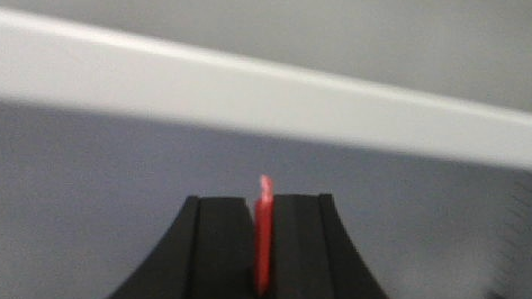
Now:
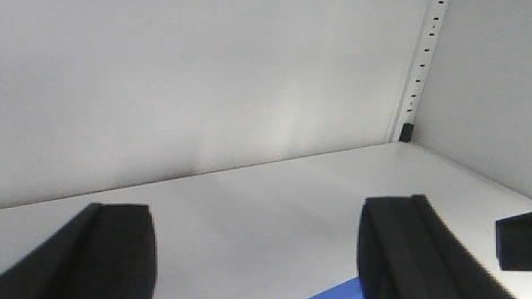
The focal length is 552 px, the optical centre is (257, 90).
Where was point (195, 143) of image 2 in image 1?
hidden
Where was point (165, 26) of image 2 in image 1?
hidden
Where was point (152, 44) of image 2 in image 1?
hidden
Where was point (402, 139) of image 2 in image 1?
out of view
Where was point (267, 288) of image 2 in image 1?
out of view
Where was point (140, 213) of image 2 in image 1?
on the gripper
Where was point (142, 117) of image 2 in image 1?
hidden
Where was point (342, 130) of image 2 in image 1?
[436, 293]
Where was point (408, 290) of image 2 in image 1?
on the gripper
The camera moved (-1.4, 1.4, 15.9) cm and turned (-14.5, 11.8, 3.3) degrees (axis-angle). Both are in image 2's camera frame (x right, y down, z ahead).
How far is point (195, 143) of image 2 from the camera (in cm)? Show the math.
Same point in image 1: hidden, so can't triangulate
Depth ≈ 47.7 cm
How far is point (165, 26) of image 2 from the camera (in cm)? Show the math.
Same point in image 1: hidden, so can't triangulate
Depth ≈ 41.9 cm
